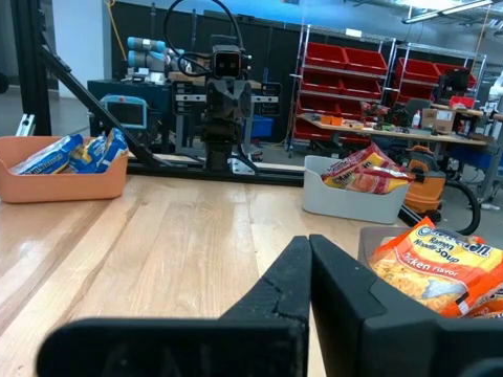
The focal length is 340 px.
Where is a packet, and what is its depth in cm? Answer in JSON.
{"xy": [446, 271], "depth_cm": 31.5}
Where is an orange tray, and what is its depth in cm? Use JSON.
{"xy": [42, 187], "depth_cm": 51.5}
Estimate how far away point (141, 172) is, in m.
0.724
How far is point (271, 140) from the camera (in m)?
4.853
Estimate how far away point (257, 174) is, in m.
0.762
